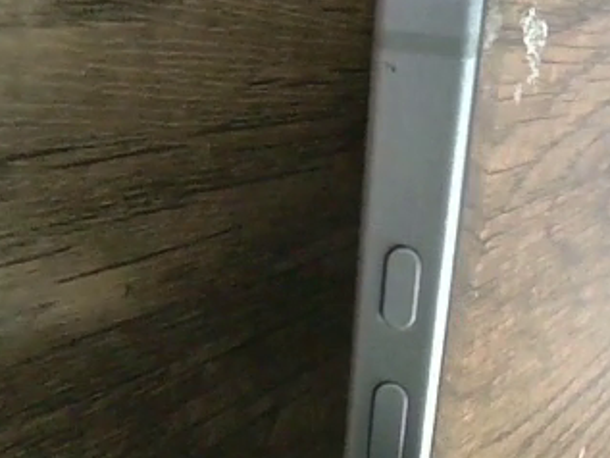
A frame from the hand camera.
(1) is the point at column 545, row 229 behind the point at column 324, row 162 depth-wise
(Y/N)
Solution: Y
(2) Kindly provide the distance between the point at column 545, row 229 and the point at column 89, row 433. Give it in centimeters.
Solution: approx. 12.2 cm
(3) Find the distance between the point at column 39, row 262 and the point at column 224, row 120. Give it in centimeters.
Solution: approx. 2.6 cm
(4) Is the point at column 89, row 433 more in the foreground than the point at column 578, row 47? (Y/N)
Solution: Y
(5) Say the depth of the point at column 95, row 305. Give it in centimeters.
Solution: approx. 8.0 cm
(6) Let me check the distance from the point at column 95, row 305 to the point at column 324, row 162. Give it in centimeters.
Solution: approx. 3.8 cm
